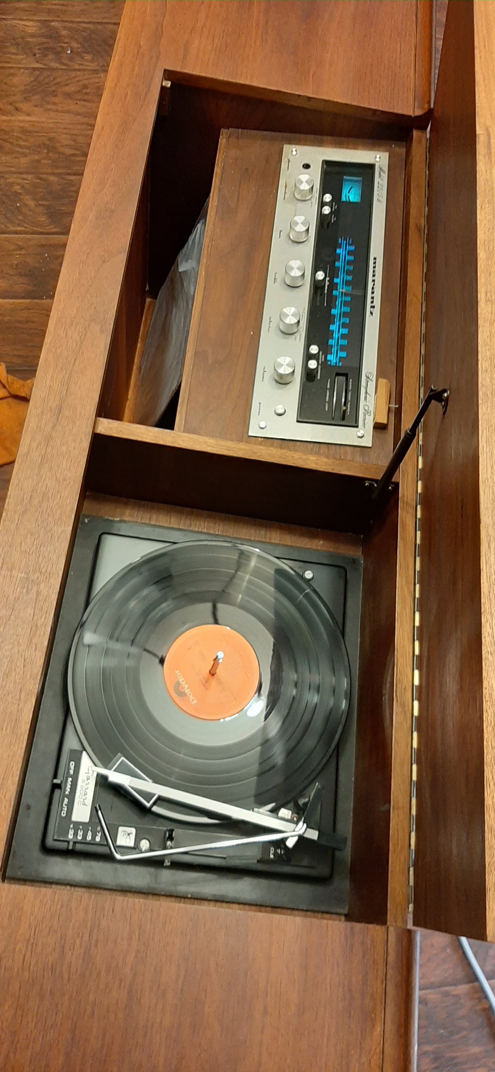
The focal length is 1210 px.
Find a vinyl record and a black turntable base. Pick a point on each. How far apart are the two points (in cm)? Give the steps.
Vinyl record: at (212, 672), depth ≈ 129.7 cm
Black turntable base: at (198, 720), depth ≈ 128.0 cm
Offset in the image plane ≈ 5.1 cm
Depth offset = 129.7 - 128.0 = 1.7 cm
Distance = sqrt(offset in the image plane^2 + depth offset^2) = sqrt(5.1^2 + 1.7^2) = 5.4 cm
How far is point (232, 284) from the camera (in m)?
1.477
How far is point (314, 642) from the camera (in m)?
1.321
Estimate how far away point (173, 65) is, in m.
1.494
